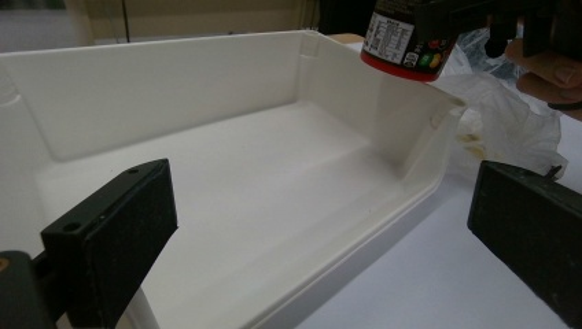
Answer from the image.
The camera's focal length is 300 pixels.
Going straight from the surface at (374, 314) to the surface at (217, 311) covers 93 mm.
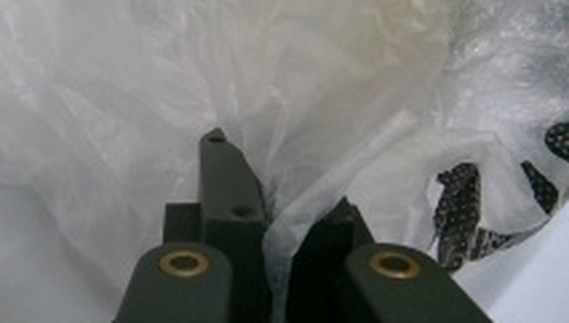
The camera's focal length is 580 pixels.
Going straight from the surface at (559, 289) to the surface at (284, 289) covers 81 mm.
